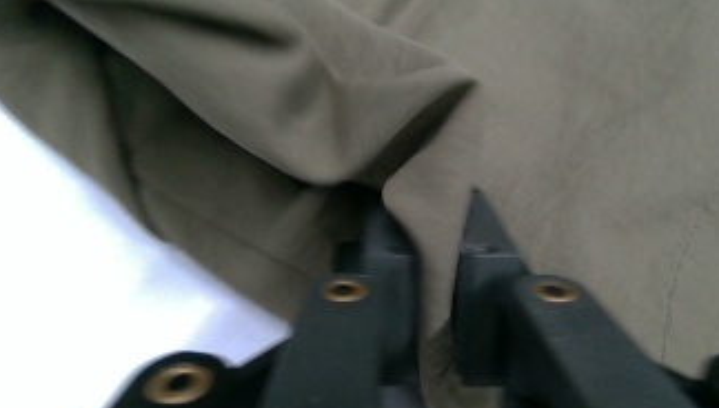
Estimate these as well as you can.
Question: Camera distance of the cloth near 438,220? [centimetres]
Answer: About 8.8 centimetres

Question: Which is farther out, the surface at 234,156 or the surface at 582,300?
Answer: The surface at 234,156

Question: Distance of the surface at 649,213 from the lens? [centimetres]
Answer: About 14.6 centimetres

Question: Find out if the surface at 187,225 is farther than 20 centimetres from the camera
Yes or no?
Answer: No

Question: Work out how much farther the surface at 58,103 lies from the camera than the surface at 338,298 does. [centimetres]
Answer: About 4.1 centimetres

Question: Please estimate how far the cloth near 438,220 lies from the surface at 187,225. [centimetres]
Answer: About 5.8 centimetres

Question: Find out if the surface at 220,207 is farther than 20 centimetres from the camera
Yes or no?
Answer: No

